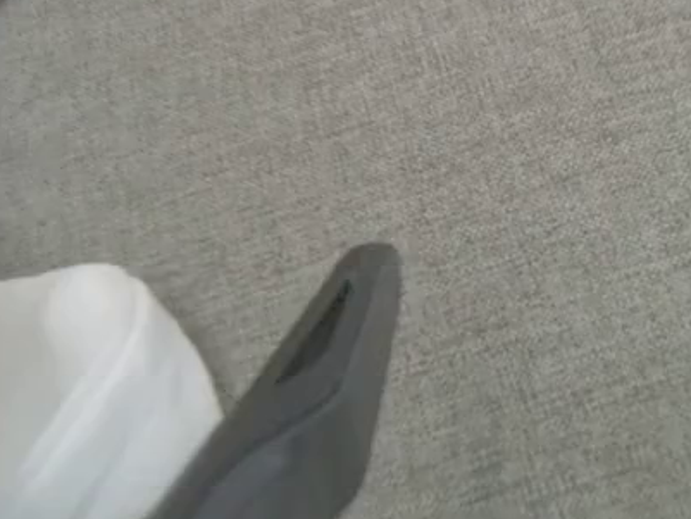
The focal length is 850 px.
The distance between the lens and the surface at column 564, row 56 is 14.3 cm.
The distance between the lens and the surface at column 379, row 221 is 14.3 cm.
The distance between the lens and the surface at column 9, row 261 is 16.5 cm.
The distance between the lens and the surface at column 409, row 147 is 14.6 cm.
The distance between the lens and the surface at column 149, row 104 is 16.8 cm.
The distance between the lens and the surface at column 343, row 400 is 8.8 cm.
